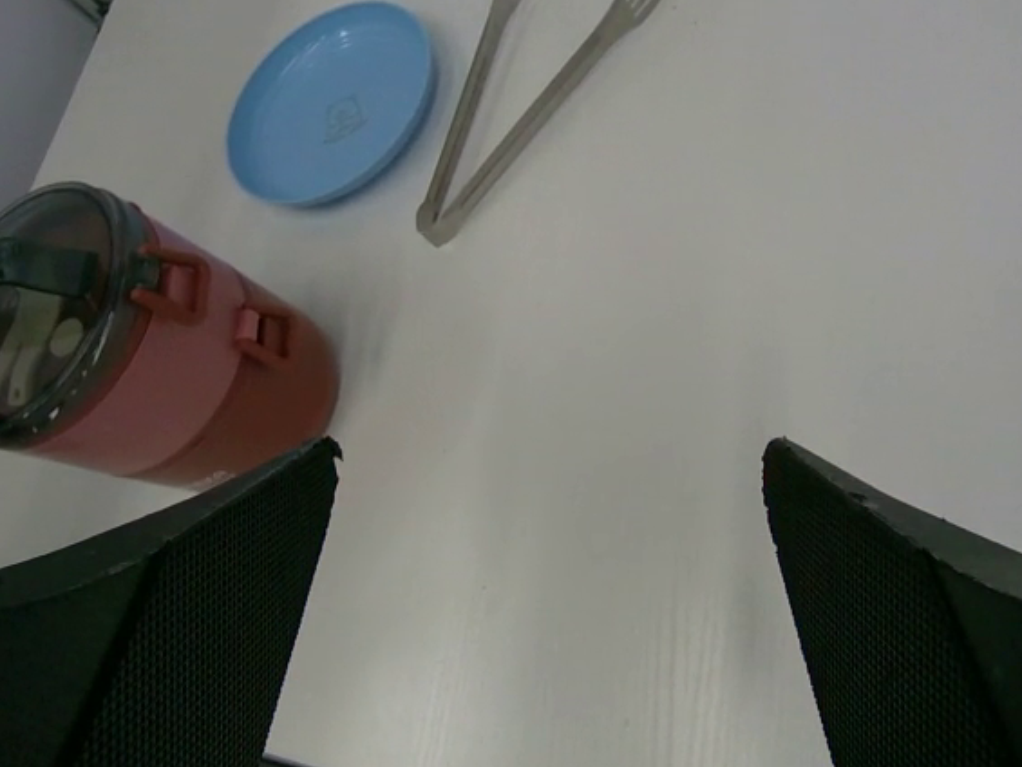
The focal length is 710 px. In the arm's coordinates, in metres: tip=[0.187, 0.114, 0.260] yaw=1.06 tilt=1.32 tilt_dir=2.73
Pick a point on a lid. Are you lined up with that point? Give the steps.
Lid: at (60, 312)
Where the gripper would land, going straight down: (720, 581)
Offset right in the image ≈ -0.298 m
Offset up in the image ≈ 0.123 m
Image right, in the arm's axes = (cos(yaw), sin(yaw)) = (cos(1.06), sin(1.06)) = (0.489, 0.872)
Image up, in the arm's axes = (-sin(yaw), cos(yaw)) = (-0.872, 0.489)
Move = offset right · image right + offset up · image up = -0.298 · (0.489, 0.872) + 0.123 · (-0.872, 0.489) = (-0.253, -0.200) m
Target = tip + move = (0.187, 0.114) + (-0.253, -0.200) = (-0.066, -0.086) m
Length of the move = √((-0.253)² + (-0.200)²) = 0.323 m
Lined up (within 0.02 m)? 0.323 ≥ 0.02, so no
